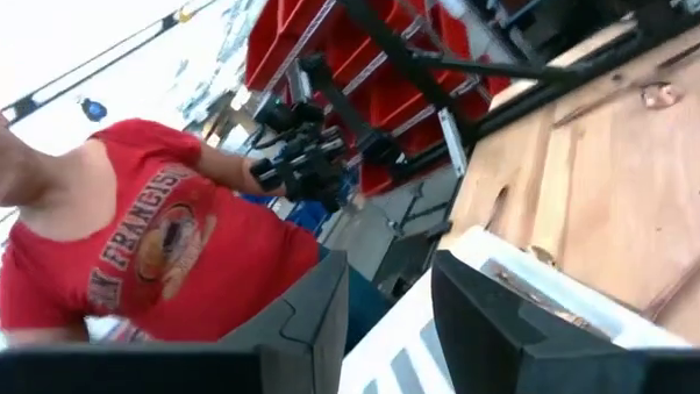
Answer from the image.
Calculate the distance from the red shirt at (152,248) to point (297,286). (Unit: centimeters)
roughly 62.3 centimetres

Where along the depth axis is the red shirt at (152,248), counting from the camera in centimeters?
I'd say 61.8 centimetres.

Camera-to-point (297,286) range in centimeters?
About 8.2 centimetres from the camera.

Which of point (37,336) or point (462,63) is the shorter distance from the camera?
Looks like point (37,336).

